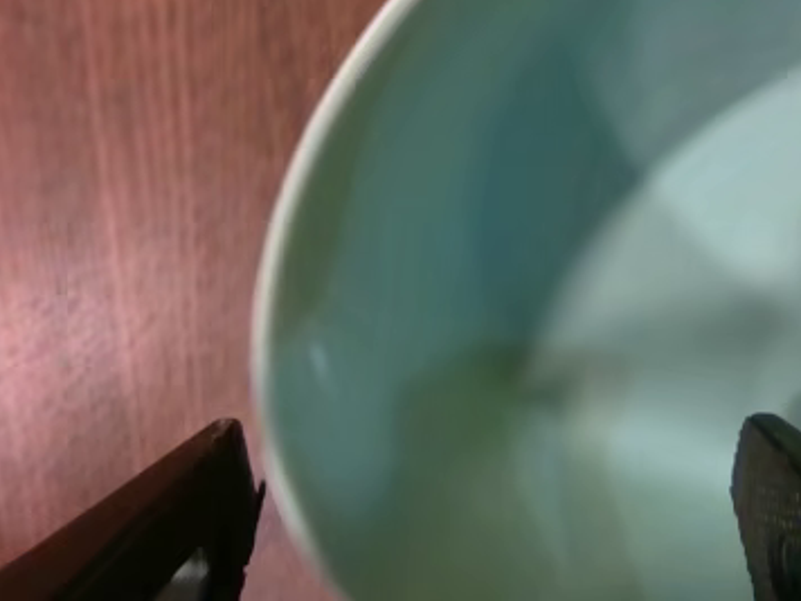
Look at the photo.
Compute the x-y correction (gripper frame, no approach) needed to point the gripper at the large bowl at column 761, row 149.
3.7 cm right, 3.3 cm up.
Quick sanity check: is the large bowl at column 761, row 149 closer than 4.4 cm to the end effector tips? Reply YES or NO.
NO.
